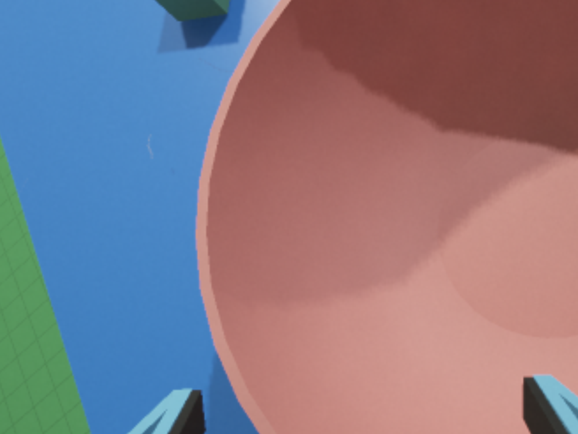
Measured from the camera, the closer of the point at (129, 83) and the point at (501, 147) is the point at (501, 147).
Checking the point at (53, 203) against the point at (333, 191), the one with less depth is the point at (333, 191).
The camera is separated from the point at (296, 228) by 162 mm.
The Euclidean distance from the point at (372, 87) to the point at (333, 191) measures 34 mm.
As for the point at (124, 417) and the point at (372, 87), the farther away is the point at (124, 417).
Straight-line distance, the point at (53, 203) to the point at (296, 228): 140 mm.
